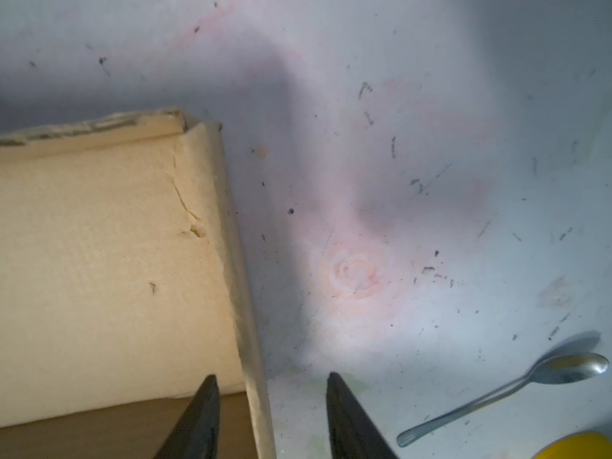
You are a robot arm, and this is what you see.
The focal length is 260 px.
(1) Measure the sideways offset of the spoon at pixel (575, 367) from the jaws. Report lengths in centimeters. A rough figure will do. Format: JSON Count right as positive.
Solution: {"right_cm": 23}
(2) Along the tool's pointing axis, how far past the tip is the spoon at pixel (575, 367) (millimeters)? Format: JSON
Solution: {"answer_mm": 69}
